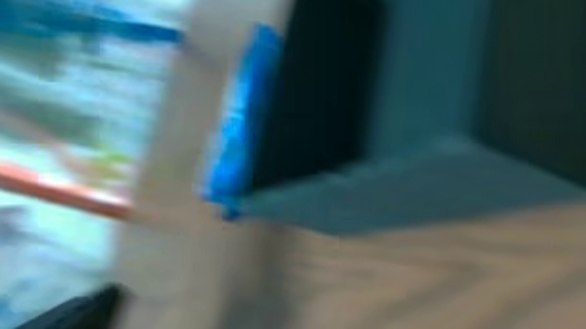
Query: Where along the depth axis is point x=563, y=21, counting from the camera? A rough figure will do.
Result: 229 millimetres
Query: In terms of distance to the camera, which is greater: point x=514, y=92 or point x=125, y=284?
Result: point x=125, y=284
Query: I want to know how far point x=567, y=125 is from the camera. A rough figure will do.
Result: 217 millimetres
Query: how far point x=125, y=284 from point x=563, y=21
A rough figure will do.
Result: 736 millimetres
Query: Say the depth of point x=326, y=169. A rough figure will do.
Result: 397 millimetres
